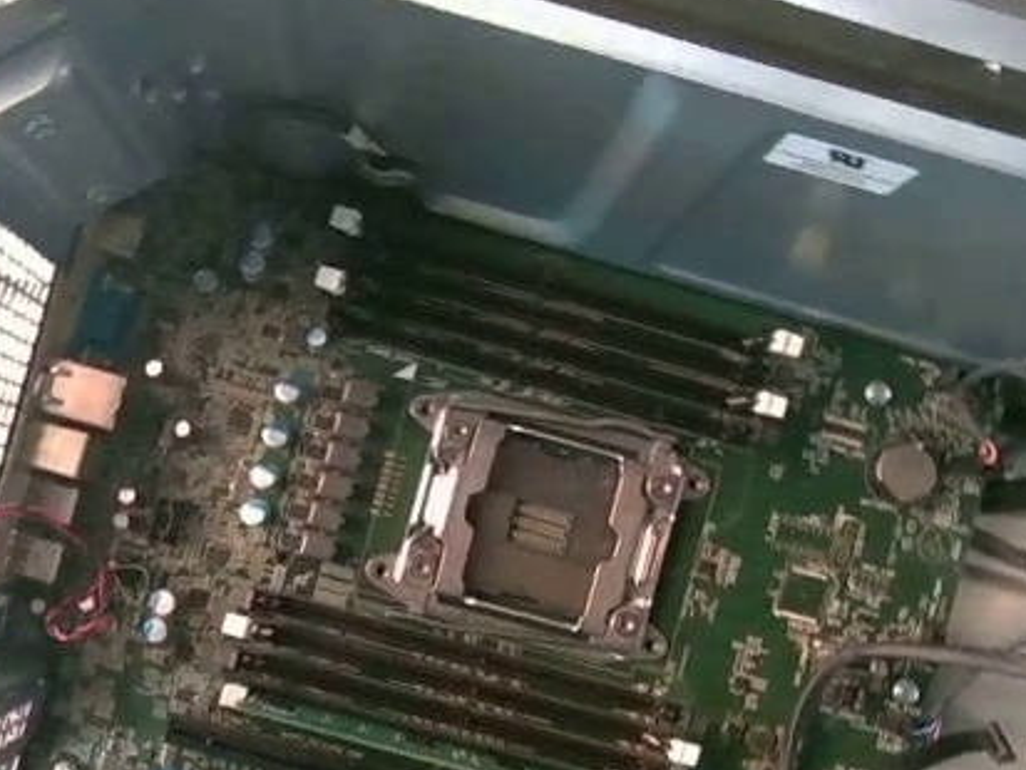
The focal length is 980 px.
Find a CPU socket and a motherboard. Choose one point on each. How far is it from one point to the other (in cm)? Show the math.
CPU socket: at (545, 510), depth ≈ 32.5 cm
Motherboard: at (490, 532), depth ≈ 32.5 cm
Difference across the image ≈ 2.0 cm
Depth difference = 32.5 - 32.5 = 0.0 cm
Total distance = sqrt(difference across the image^2 + depth difference^2) = sqrt(2.0^2 + 0.0^2) = 2.0 cm
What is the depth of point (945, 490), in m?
0.33
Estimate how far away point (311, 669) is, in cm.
32.4
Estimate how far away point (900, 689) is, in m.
0.33
